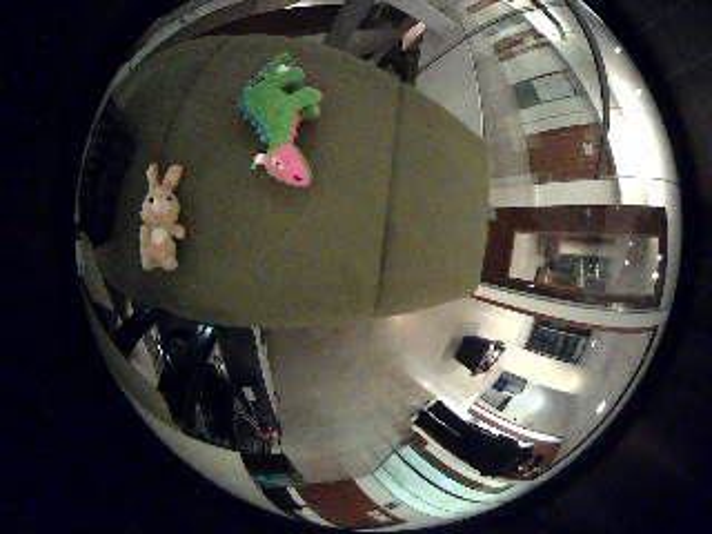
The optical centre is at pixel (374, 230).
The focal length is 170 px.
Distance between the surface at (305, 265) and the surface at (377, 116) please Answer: Approximately 0.404 meters.
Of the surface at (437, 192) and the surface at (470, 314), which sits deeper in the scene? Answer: The surface at (470, 314) is farther.
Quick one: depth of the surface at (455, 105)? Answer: It's about 2.115 meters away.
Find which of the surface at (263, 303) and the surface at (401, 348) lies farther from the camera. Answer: The surface at (401, 348) lies farther out.
